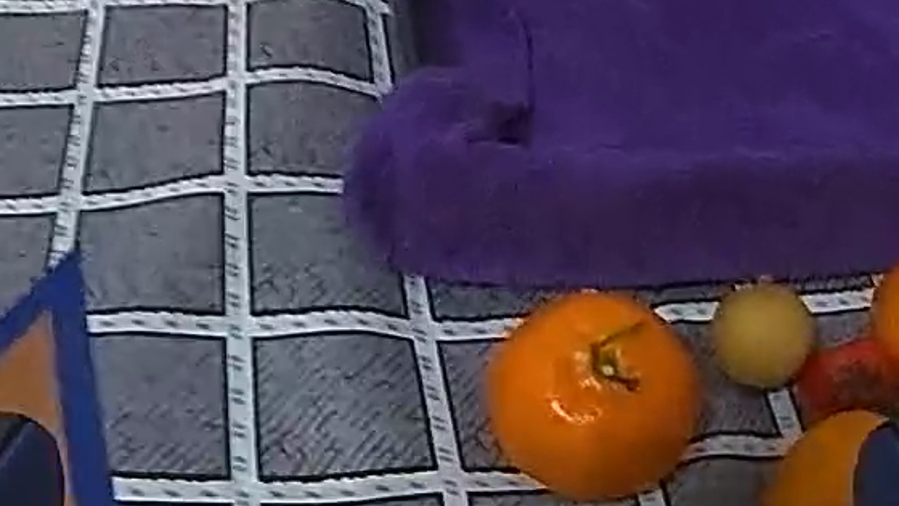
> If only the left half of the picture were kept, would the oval orange fruit at column 589, row 389 be cropped out?
yes
> If a spotlight crossed the photo starting at the right edge, would it light the purple towel at column 715, row 34 after or before lighting the centre?
before
